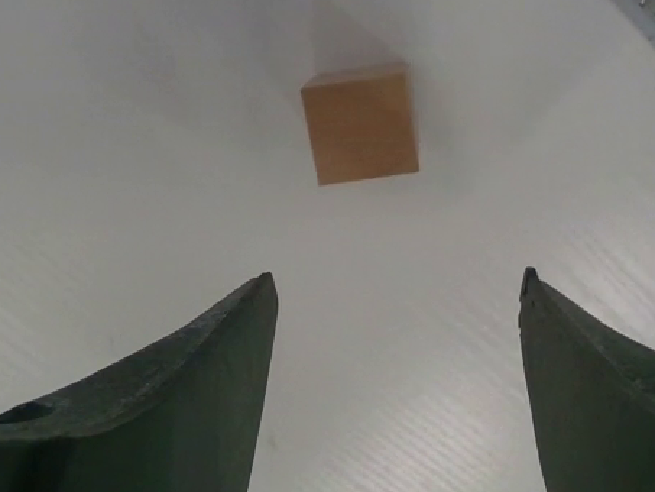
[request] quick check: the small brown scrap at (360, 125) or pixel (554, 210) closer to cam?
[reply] the small brown scrap at (360, 125)
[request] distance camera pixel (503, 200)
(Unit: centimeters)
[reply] 17.4 centimetres
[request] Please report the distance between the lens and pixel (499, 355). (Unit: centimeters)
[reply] 19.4 centimetres
